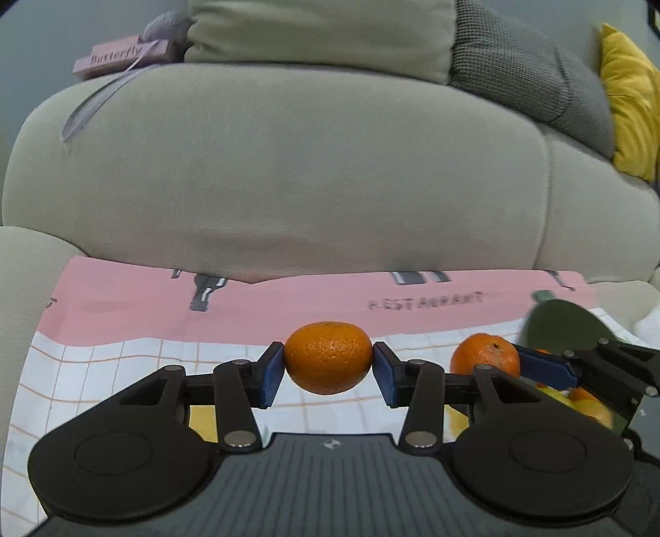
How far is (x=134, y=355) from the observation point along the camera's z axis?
251 mm

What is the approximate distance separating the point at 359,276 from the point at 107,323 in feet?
1.054

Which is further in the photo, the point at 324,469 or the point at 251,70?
the point at 251,70

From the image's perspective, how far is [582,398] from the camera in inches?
9.06

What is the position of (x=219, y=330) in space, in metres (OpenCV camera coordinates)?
(-0.114, 0.056, 0.295)

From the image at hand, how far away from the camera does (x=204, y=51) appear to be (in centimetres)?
32.7

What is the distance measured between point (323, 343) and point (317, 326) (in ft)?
0.039

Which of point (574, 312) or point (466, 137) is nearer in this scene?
point (574, 312)

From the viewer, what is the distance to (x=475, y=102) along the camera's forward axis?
39.8 centimetres

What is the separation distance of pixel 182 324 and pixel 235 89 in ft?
0.951

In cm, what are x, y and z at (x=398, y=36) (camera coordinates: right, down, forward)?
(9.7, -34.7, 34.1)

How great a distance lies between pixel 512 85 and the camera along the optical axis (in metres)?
0.388

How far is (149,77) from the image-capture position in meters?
0.306

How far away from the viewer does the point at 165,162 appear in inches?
12.90

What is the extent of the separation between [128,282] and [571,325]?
546 mm

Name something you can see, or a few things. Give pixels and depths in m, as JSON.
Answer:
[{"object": "mandarin", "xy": [328, 357], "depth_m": 0.128}]

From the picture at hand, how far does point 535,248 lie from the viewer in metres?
0.468
